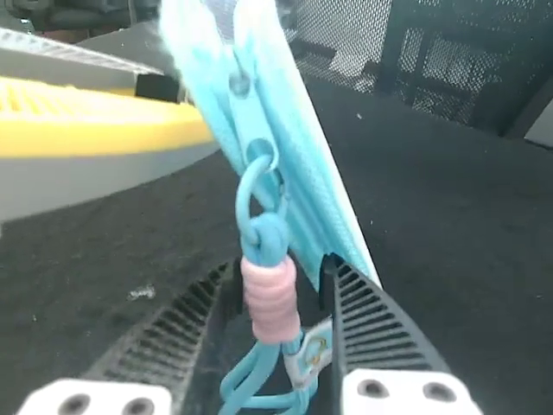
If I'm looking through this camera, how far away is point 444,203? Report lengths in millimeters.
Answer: 325 mm
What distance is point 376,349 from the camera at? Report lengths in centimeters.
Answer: 8.8 cm
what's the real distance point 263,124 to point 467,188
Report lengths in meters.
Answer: 0.290 m
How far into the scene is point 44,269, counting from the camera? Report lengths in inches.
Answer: 10.7 in
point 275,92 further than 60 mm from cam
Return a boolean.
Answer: True
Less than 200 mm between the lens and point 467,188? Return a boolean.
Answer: False
